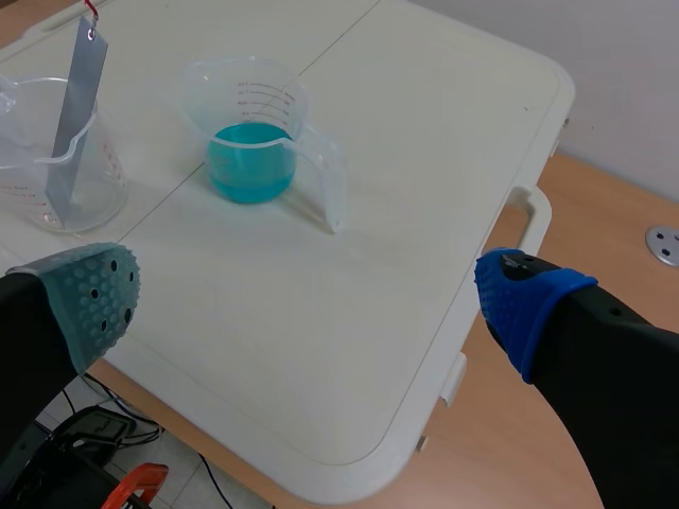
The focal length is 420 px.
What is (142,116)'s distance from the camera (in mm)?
404

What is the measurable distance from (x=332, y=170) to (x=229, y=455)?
213 millimetres

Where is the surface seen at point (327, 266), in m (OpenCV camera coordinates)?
(-0.016, 0.012, 0.342)

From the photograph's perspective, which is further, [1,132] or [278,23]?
[278,23]

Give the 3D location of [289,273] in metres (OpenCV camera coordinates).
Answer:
(-0.046, 0.017, 0.336)

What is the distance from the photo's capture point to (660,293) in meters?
0.574

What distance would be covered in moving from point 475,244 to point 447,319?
0.080 meters

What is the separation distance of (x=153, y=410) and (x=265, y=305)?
0.345 feet

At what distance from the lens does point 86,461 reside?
41.8 centimetres

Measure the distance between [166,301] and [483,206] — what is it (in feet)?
0.943

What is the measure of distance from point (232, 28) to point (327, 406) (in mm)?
438

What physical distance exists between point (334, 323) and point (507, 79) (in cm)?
36.8

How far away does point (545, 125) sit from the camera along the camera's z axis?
45.3cm

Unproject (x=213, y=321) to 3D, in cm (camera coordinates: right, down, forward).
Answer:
(-9.9, 5.2, 30.9)

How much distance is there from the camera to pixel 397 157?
40.9cm

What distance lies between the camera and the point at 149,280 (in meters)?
0.320

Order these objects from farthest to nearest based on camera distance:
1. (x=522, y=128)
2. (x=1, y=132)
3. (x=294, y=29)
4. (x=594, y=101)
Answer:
(x=594, y=101) → (x=294, y=29) → (x=522, y=128) → (x=1, y=132)

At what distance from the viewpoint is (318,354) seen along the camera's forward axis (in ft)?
1.000

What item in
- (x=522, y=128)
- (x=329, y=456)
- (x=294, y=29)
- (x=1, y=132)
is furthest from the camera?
(x=294, y=29)

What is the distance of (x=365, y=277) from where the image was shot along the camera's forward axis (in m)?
0.340

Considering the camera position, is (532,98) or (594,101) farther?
(594,101)

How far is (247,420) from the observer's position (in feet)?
0.909
